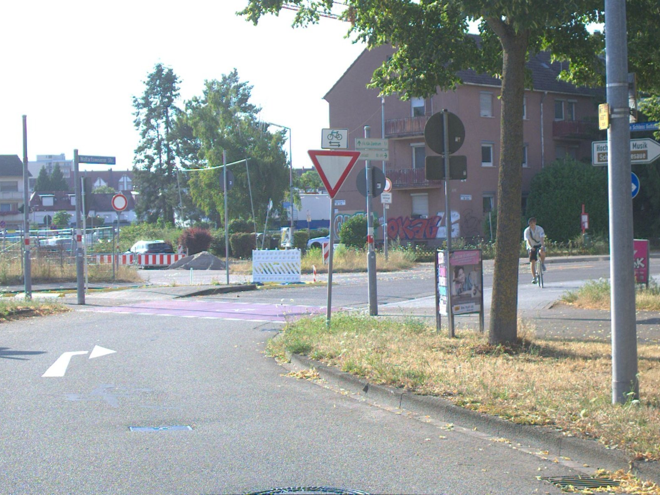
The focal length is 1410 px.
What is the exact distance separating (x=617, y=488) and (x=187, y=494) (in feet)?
8.38

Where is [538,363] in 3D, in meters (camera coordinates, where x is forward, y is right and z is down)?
(15.69, 2.31, 1.27)

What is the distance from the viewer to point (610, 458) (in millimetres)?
8992

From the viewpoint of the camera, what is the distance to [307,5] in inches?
703

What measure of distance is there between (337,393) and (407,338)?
578cm

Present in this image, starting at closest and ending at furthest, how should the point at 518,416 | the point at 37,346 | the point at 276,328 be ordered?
1. the point at 518,416
2. the point at 37,346
3. the point at 276,328

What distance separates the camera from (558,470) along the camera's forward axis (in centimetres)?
921

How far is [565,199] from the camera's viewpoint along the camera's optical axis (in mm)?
76717

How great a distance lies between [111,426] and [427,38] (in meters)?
9.25

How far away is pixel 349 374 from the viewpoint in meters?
14.7

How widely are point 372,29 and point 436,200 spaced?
196ft

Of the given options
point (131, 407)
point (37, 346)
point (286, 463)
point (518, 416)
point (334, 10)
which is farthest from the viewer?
point (37, 346)

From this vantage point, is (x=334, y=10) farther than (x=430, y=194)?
No

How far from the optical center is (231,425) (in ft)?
37.9

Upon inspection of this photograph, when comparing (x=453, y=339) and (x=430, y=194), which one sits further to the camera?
(x=430, y=194)

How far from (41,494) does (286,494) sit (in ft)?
4.79

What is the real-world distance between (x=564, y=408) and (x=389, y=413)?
187cm

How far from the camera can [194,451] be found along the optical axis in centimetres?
1006

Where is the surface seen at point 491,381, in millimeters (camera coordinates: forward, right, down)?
(13480, 1536, 1270)

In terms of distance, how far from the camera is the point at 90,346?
20.3m

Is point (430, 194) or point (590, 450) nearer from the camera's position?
point (590, 450)

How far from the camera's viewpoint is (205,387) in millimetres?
14522

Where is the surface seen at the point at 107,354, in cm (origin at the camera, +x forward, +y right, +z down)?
(1890, -298, 143)
